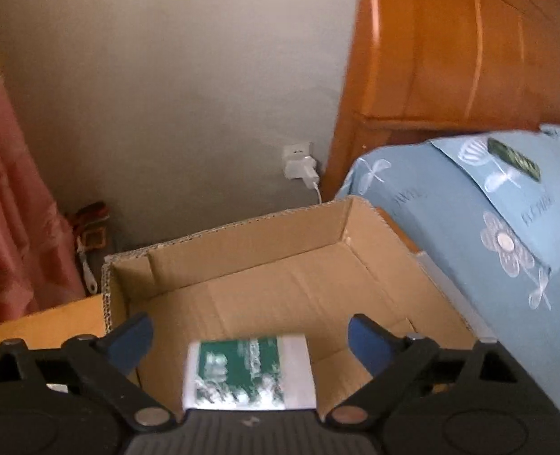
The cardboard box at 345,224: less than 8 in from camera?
No
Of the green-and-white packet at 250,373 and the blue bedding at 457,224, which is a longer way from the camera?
The blue bedding
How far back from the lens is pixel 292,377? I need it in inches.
About 7.9 in
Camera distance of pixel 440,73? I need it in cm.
About 67.0 cm
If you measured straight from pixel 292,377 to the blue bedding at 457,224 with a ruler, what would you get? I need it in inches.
About 20.9 in
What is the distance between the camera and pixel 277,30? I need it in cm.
About 66.1 cm
